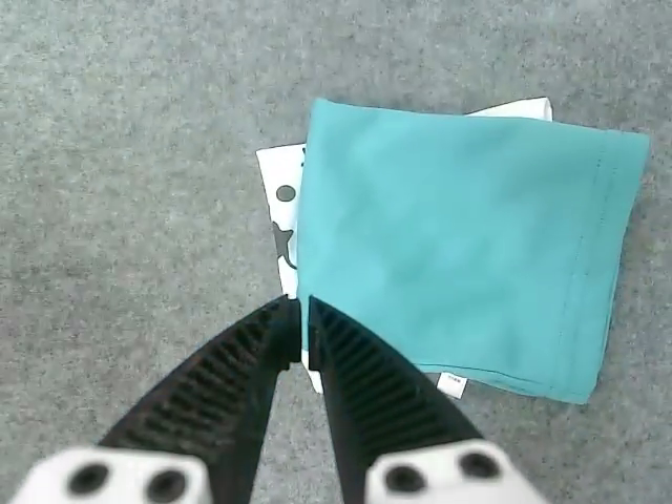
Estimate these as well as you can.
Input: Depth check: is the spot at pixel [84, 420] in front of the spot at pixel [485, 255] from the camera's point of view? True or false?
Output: false
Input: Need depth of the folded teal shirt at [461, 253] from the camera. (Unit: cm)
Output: 25.6
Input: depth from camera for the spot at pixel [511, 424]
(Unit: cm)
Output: 29.0
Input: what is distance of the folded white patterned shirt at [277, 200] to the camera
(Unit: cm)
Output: 27.5
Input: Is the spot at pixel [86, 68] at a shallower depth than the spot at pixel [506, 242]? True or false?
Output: false
